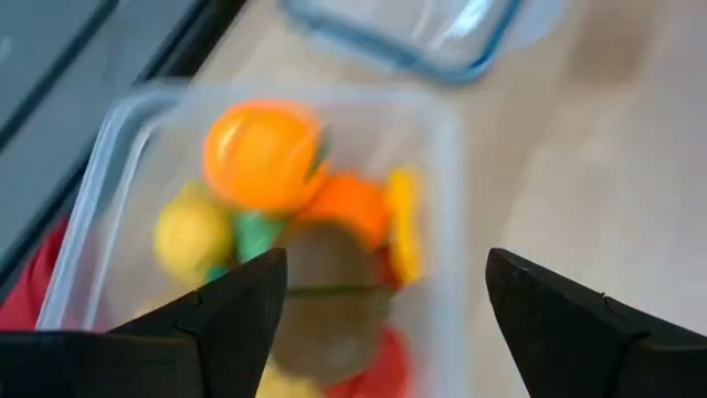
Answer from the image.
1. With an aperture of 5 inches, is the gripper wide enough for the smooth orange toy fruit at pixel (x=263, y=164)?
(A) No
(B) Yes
(B)
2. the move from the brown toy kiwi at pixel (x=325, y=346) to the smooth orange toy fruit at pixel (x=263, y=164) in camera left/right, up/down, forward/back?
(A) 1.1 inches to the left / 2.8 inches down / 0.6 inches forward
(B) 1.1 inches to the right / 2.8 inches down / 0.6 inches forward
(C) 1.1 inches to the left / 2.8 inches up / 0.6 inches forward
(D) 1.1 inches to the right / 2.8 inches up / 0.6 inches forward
(C)
